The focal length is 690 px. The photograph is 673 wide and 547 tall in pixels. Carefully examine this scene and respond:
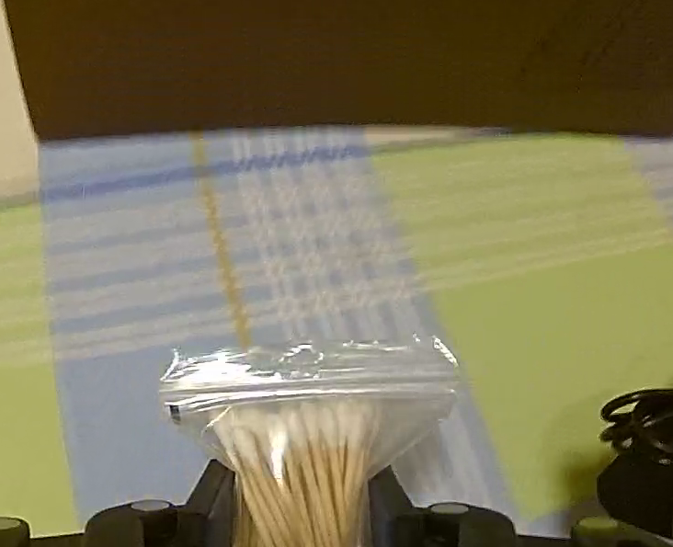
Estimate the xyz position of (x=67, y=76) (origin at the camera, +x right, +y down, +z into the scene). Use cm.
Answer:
(-10.6, -8.0, 25.0)

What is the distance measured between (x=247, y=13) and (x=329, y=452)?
0.559 ft

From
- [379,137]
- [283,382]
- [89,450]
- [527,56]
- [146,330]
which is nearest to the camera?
[283,382]

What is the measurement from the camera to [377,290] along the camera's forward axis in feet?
0.884

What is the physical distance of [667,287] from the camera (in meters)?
0.297

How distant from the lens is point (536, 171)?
0.322 meters

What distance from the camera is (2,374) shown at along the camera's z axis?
22.3 centimetres

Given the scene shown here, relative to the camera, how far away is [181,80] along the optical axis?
26.6 centimetres

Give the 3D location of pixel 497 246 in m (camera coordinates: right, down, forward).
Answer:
(0.070, -0.012, 0.292)

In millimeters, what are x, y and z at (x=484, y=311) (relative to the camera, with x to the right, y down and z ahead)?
(60, 15, 273)

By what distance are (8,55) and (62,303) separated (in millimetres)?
152

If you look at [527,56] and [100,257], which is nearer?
[100,257]

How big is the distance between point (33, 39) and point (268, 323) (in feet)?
0.463

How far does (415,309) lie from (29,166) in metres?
0.174

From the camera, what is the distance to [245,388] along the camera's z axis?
154 millimetres

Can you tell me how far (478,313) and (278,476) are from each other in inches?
5.90

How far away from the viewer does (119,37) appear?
23.9 centimetres

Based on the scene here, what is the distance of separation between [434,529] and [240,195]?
0.202 meters

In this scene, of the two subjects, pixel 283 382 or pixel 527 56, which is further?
pixel 527 56

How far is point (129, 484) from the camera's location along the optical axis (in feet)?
0.691

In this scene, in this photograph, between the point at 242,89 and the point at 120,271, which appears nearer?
the point at 120,271

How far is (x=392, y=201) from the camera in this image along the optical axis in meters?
0.296

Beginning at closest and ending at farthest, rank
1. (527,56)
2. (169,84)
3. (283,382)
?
(283,382) < (169,84) < (527,56)
